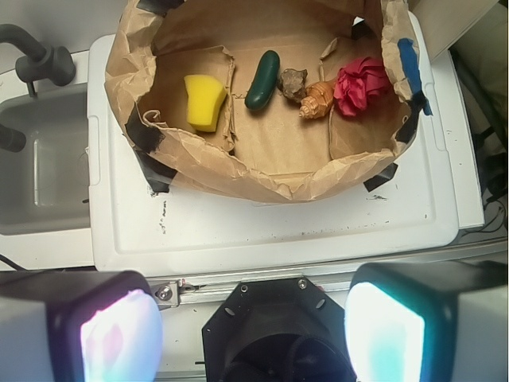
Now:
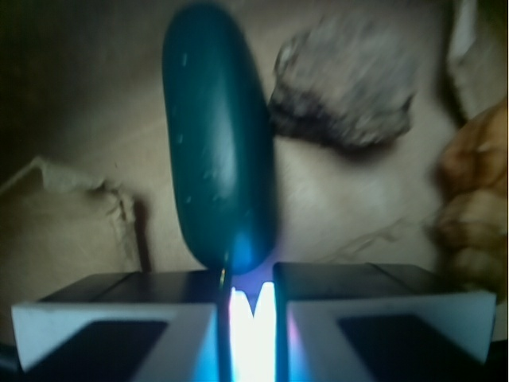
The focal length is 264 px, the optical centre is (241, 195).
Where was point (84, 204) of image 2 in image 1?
[223, 60]
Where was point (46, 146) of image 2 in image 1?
[215, 43]
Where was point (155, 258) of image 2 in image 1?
[235, 80]
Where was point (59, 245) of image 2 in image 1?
[212, 68]
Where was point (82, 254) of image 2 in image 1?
[218, 72]
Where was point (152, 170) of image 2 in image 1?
[241, 60]
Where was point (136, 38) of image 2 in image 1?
[250, 25]
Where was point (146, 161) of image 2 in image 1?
[240, 57]
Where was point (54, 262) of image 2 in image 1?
[210, 71]
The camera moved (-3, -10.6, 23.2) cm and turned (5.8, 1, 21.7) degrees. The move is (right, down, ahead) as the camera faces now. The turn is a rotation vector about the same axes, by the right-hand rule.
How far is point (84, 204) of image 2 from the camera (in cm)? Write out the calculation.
Match in image 1: (223, 60)
Lens distortion: small
Corrected for the turn = (223, 60) rotated by (-5.8, -1, -21.7) degrees = (177, 107)
Shift in y = 107 - 204 = -97 px
Pixels from centre = 107 - 195 = -88 px
Depth = (focal length * move down - pixels from centre * move ahead) / shift = (264 * (-10.6) - (-88) * 23.2) / (-97) = (-2798.4 - (-2041.6)) / (-97) = -756.8 / (-97) = 7.8 cm
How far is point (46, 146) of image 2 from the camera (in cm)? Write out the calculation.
Match in image 1: (215, 43)
Lens distortion: too large to triangulate
Depth ~ 8.2 cm
